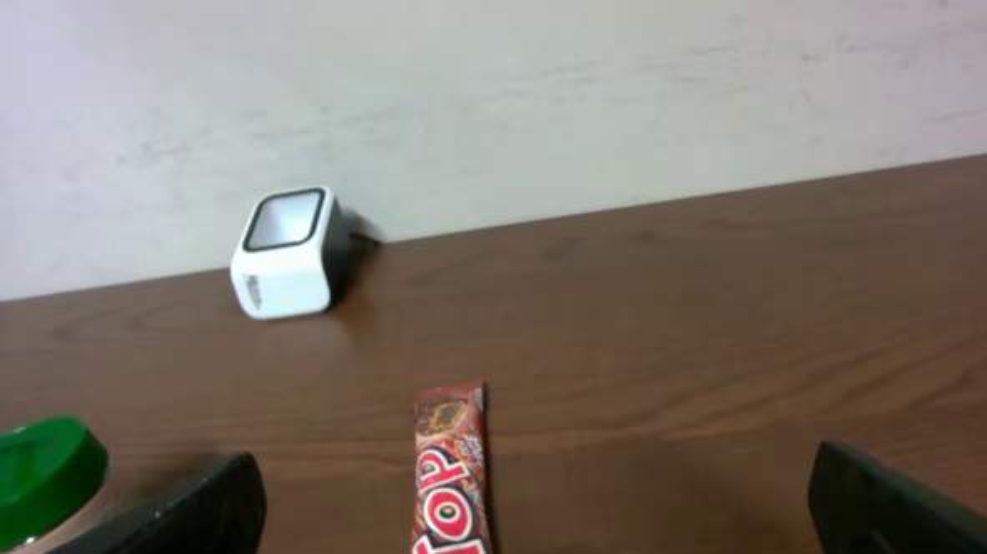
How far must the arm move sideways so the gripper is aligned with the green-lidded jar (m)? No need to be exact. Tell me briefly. 0.23 metres to the left.
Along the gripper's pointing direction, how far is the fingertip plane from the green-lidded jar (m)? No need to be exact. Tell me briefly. Around 0.13 metres forward.
